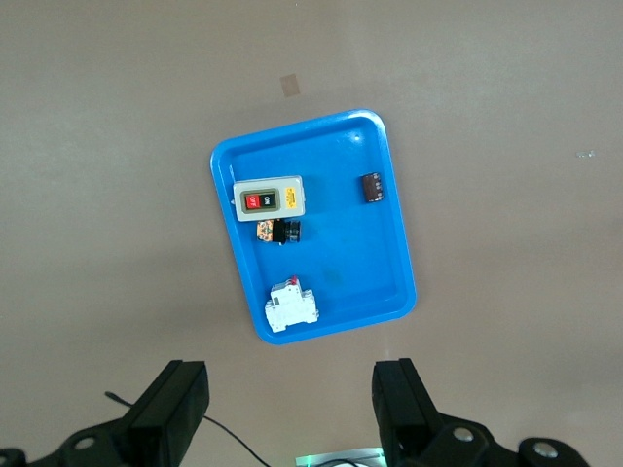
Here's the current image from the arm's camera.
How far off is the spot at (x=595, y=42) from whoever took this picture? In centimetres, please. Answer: 56.4
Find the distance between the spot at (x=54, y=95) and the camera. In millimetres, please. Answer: 561
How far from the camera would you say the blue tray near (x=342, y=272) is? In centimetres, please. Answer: 62.5
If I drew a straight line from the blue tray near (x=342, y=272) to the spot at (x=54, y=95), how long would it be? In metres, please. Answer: 0.517
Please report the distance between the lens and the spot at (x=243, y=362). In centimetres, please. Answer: 65.3
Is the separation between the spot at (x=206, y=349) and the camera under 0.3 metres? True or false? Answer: false
